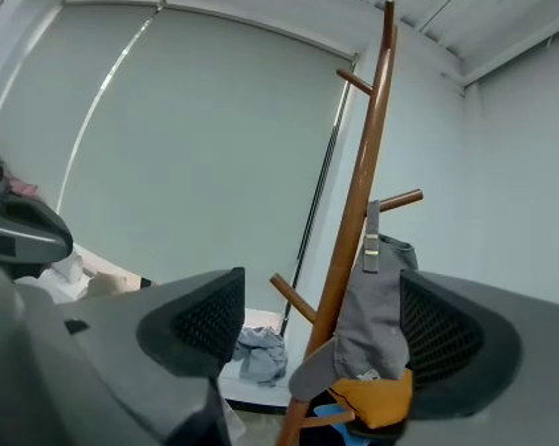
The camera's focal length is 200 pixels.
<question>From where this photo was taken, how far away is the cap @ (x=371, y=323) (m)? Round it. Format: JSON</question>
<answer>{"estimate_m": 0.21}</answer>
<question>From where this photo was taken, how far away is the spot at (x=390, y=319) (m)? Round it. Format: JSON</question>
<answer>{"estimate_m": 0.21}</answer>
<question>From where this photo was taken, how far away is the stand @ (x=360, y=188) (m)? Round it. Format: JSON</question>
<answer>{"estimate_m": 0.27}</answer>
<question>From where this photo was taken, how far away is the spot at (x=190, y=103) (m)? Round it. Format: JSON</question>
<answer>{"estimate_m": 1.20}</answer>
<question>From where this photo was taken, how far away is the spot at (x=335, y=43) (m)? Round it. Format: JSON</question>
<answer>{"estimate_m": 1.12}</answer>
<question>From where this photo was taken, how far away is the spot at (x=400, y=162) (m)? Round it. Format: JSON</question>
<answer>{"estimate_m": 1.05}</answer>
